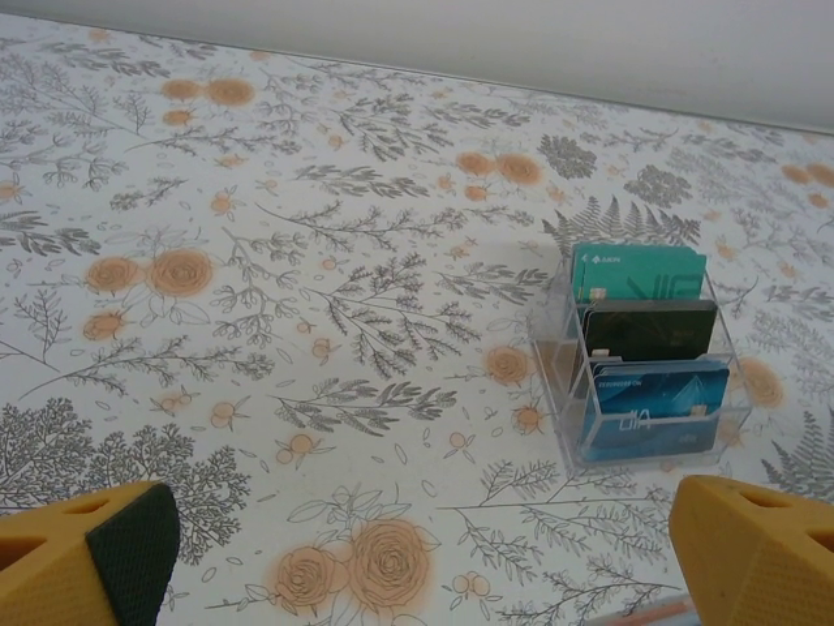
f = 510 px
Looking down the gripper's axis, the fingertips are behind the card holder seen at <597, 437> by 16.2 cm.
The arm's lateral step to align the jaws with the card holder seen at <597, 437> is 10.1 cm to the right.
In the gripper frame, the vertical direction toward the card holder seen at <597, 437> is down.
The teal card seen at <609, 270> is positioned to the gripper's right.
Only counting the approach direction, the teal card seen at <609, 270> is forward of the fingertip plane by 22.6 cm.
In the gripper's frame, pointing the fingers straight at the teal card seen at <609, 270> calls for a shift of 11.6 cm to the right and 3.9 cm down.
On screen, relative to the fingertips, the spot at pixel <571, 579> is lower.
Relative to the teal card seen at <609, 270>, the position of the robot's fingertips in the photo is lower.
